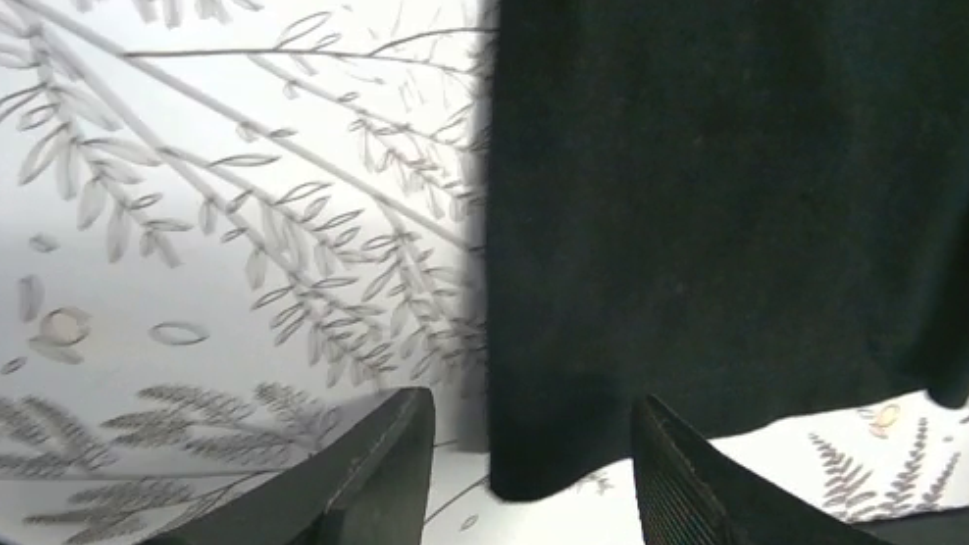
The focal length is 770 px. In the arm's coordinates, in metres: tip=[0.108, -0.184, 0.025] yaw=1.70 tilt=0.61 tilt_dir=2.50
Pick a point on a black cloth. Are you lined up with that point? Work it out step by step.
Black cloth: at (832, 128)
Going straight down, the gripper lands at: (513, 396)
Offset right in the picture ~ 0.072 m
Offset up in the picture ~ 0.047 m
Picture right, in the arm's axes = (cos(yaw), sin(yaw)) = (cos(1.70), sin(1.70)) = (-0.129, 0.992)
Picture up, in the arm's axes = (-sin(yaw), cos(yaw)) = (-0.992, -0.129)
Move = offset right * picture right + offset up * picture up = 0.072 * (-0.129, 0.992) + 0.047 * (-0.992, -0.129) = (-0.056, 0.065) m
New position = tip + move = (0.108, -0.184) + (-0.056, 0.065) = (0.052, -0.119) m
Distance to move = sqrt((-0.056)**2 + 0.065**2) = 0.086 m
Lined up (within 0.02 m)? 0.086 >= 0.02, so no
